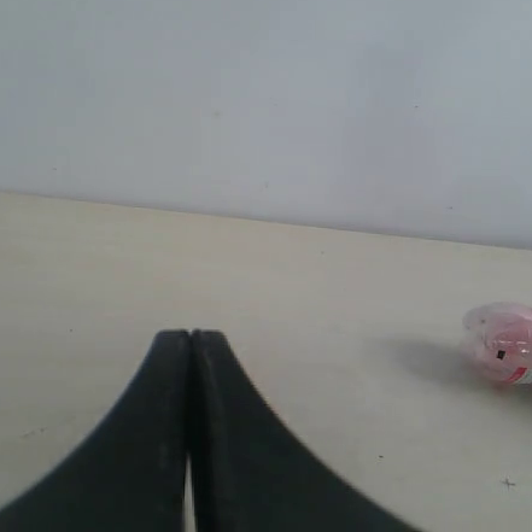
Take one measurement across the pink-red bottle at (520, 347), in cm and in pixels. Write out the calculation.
Actual size: about 6.4 cm
Opposite edges: (519, 383), (522, 306)
Apparent size = sqrt((522 - 519)^2 + (383 - 306)^2) = 77 px
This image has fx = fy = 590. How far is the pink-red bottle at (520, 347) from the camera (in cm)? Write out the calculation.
Distance from the camera = focal length * actual size / apparent size = 590 * 6.4 / 77 = 49.0 cm
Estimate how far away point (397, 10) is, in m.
0.64
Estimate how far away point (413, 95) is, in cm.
68.5
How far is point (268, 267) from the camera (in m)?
0.62
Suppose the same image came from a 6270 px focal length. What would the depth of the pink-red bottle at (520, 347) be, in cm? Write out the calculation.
Distance from the camera = focal length * actual size / apparent size = 6270 * 6.4 / 77 = 521.1 cm
